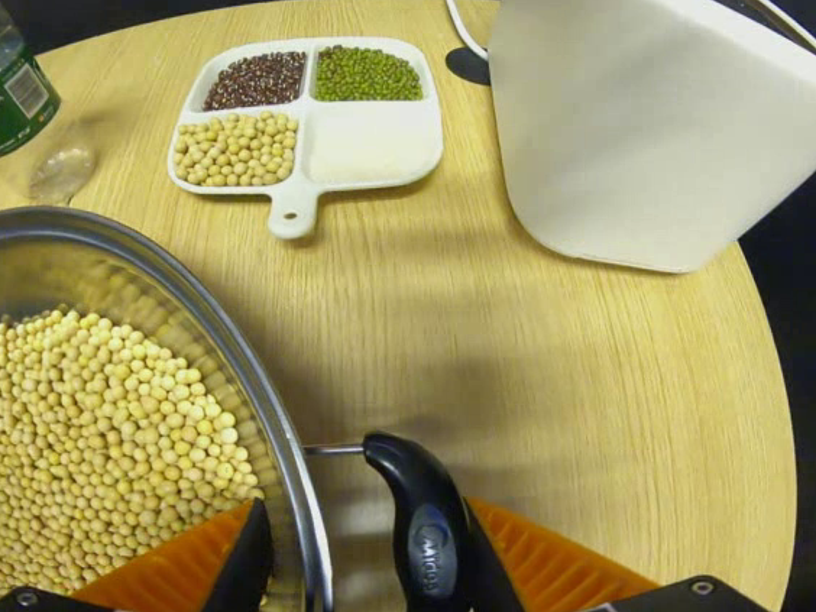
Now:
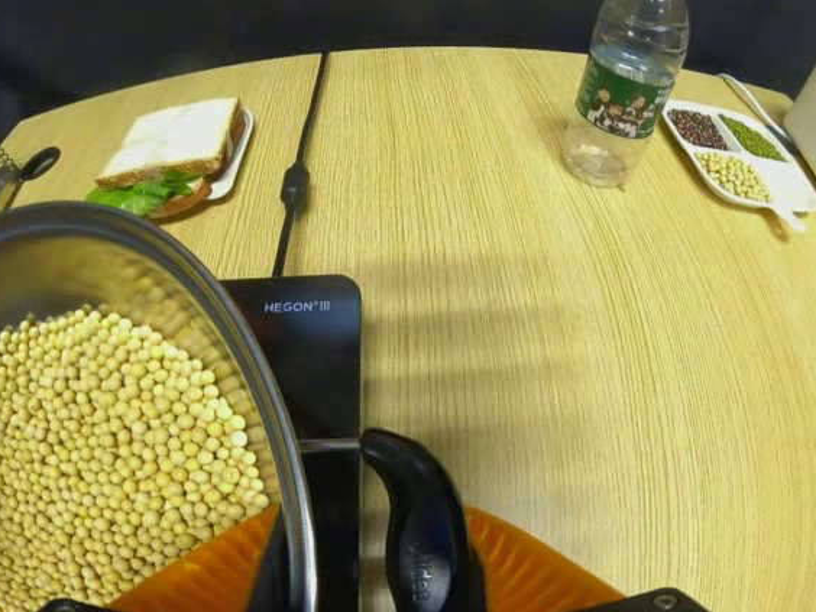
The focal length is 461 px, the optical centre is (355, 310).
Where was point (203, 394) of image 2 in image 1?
[190, 392]
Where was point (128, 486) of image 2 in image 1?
[121, 487]
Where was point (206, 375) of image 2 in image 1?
[191, 373]
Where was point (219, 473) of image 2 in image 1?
[212, 470]
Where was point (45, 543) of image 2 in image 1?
[43, 547]
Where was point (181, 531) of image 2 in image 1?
[178, 529]
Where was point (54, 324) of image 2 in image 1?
[31, 326]
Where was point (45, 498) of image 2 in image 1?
[39, 502]
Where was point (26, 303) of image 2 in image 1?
[1, 306]
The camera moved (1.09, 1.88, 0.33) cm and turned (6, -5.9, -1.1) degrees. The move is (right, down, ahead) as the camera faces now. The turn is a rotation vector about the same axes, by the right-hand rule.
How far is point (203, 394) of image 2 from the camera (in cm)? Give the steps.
Match in image 1: (190, 392)
Lens distortion: too large to triangulate
Depth ≈ 17.4 cm
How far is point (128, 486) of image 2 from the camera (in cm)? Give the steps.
Match in image 1: (121, 487)
Lens distortion: too large to triangulate
Depth ≈ 16.1 cm
